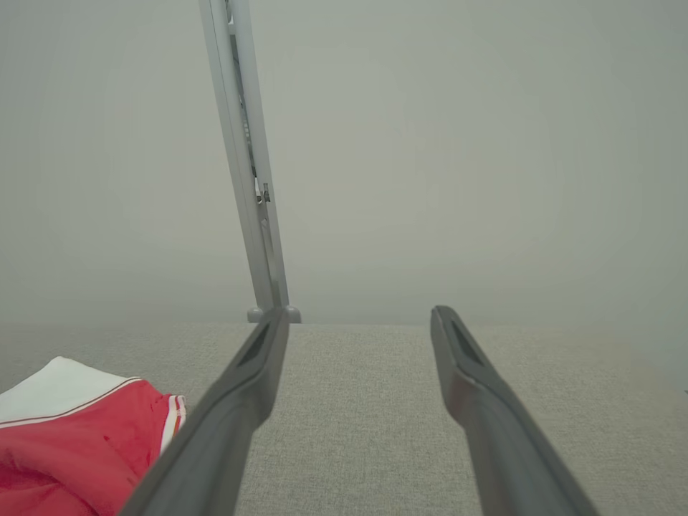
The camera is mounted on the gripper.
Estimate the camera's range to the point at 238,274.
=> 74.8 cm
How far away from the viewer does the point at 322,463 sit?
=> 24.9 cm
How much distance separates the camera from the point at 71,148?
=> 69.8 cm
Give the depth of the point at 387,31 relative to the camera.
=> 56.4 cm
